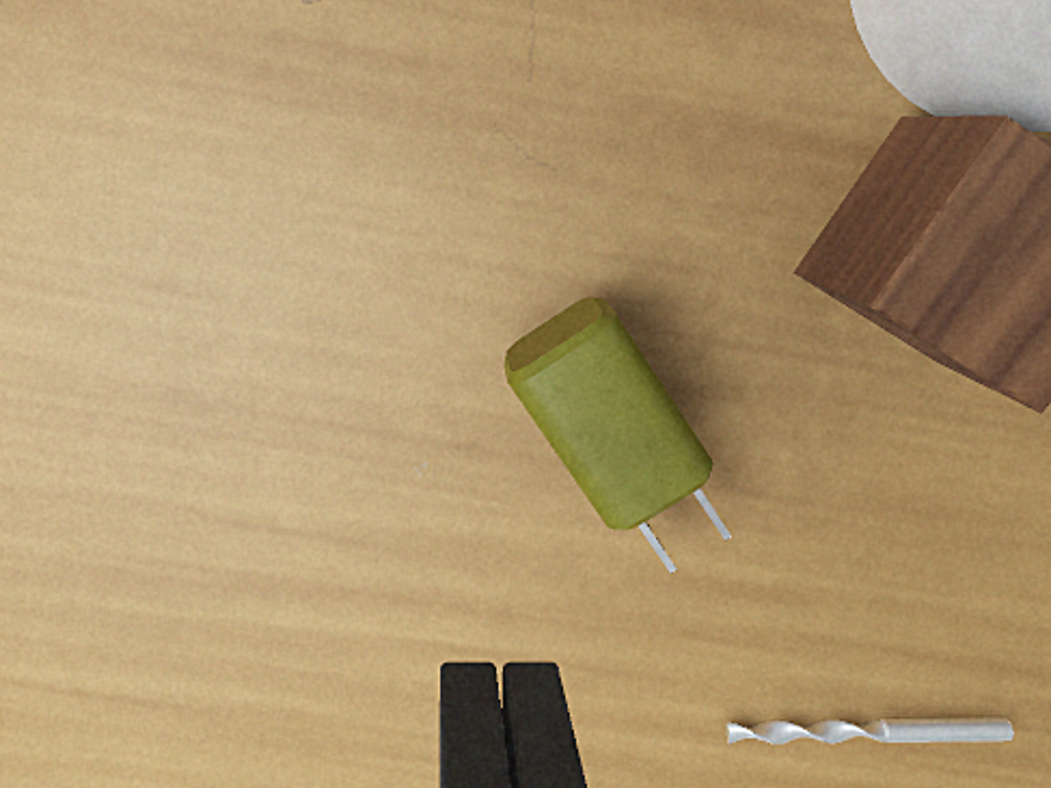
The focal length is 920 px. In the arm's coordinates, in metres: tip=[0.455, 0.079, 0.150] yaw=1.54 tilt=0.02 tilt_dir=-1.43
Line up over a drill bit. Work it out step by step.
Drill bit: pixel (881, 730)
Where the gripper would land: (480, 502)
Offset right in the image ≈ 0.091 m
Offset up in the image ≈ -0.051 m
Image right, in the arm's axes = (cos(yaw), sin(yaw)) = (cos(1.54), sin(1.54)) = (0.031, 1.000)
Image up, in the arm's axes = (-sin(yaw), cos(yaw)) = (-1.000, 0.031)
Move = offset right × image right + offset up × image up = 0.091 × (0.031, 1.000) + (-0.051) × (-1.000, 0.031) = (0.054, 0.089) m
Target = tip + move = (0.455, 0.079) + (0.054, 0.089) = (0.509, 0.168) m
Length of the move = √(0.054² + 0.089²) = 0.104 m
Lined up before the move (within 0.02 m)? 0.104 ≥ 0.02, so no
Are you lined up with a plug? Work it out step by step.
Plug: pixel (609, 417)
Where the gripper would land: (480, 502)
Offset right in the image ≈ 0.022 m
Offset up in the image ≈ 0.028 m
Image right, in the arm's axes = (cos(yaw), sin(yaw)) = (cos(1.54), sin(1.54)) = (0.031, 1.000)
Image up, in the arm's axes = (-sin(yaw), cos(yaw)) = (-1.000, 0.031)
Move = offset right × image right + offset up × image up = 0.022 × (0.031, 1.000) + 0.028 × (-1.000, 0.031) = (-0.027, 0.023) m
Target = tip + move = (0.455, 0.079) + (-0.027, 0.023) = (0.428, 0.102) m
Length of the move = √((-0.027)² + 0.023²) = 0.035 m
Lined up (within 0.02 m)? 0.035 ≥ 0.02, so no
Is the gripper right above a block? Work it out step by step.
Block: pixel (980, 251)
Where the gripper would land: (480, 502)
Offset right in the image ≈ 0.079 m
Offset up in the image ≈ 0.060 m
Image right, in the arm's axes = (cos(yaw), sin(yaw)) = (cos(1.54), sin(1.54)) = (0.031, 1.000)
Image up, in the arm's axes = (-sin(yaw), cos(yaw)) = (-1.000, 0.031)
Move = offset right × image right + offset up × image up = 0.079 × (0.031, 1.000) + 0.060 × (-1.000, 0.031) = (-0.058, 0.081) m
Target = tip + move = (0.455, 0.079) + (-0.058, 0.081) = (0.397, 0.160) m
Length of the move = √((-0.058)² + 0.081²) = 0.100 m
Lined up (within 0.02 m)? 0.100 ≥ 0.02, so no
